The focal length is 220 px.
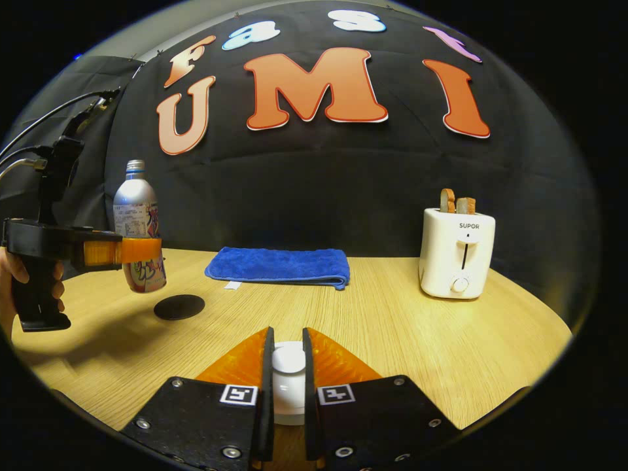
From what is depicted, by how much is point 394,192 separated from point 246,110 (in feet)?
1.511

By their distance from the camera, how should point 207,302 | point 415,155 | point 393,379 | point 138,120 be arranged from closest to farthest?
point 393,379, point 207,302, point 415,155, point 138,120

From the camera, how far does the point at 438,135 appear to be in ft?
1.281

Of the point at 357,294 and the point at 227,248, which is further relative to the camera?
the point at 227,248

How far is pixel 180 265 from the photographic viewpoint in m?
0.501

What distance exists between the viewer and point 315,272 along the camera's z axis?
16.91 inches

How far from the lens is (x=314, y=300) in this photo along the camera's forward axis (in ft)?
1.131

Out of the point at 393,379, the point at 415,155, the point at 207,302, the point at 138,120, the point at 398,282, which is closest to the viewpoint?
the point at 393,379

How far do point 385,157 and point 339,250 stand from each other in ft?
0.941

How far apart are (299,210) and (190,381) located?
49.5 cm

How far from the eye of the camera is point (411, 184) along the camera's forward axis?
456mm

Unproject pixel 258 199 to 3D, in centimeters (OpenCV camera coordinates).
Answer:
(-14.8, -11.2, 53.7)

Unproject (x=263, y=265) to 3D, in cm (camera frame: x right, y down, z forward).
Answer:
(-11.5, 7.7, 46.1)

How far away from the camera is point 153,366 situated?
146 millimetres

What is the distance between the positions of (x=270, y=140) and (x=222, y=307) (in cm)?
45.1

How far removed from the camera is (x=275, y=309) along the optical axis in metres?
0.314

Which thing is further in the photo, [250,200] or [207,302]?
[250,200]

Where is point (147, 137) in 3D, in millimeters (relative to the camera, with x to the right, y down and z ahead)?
(-616, -446, 519)

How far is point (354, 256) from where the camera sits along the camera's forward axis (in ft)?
1.810

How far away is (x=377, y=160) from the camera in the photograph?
45.2 cm

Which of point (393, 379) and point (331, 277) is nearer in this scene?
point (393, 379)

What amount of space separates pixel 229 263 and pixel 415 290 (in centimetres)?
40.7

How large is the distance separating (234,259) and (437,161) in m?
0.573
